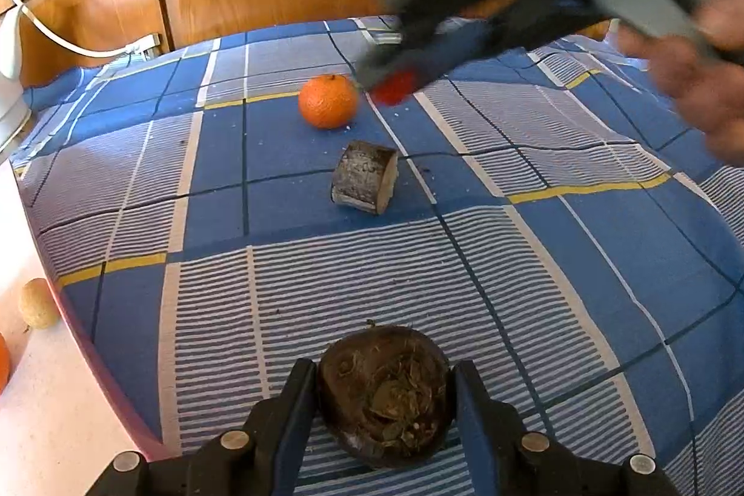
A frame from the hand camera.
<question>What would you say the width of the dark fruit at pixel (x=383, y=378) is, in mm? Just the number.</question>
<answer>39</answer>
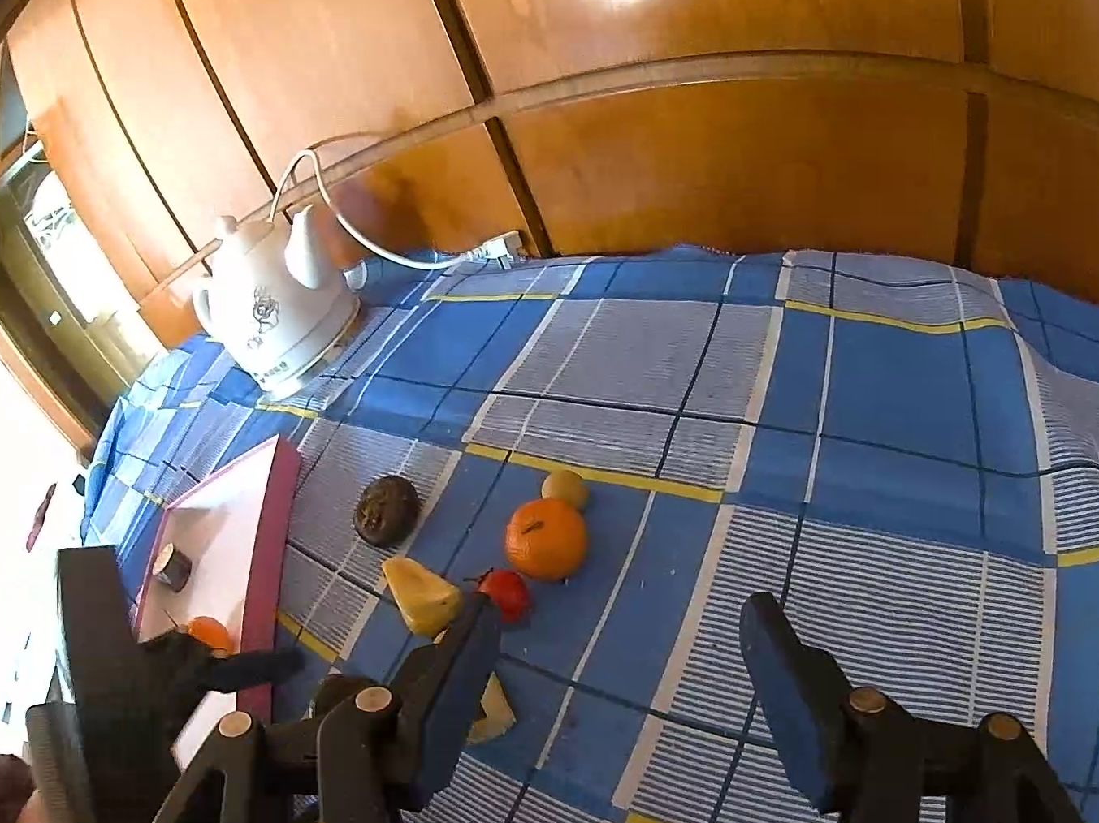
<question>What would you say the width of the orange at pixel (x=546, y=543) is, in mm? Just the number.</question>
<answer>38</answer>
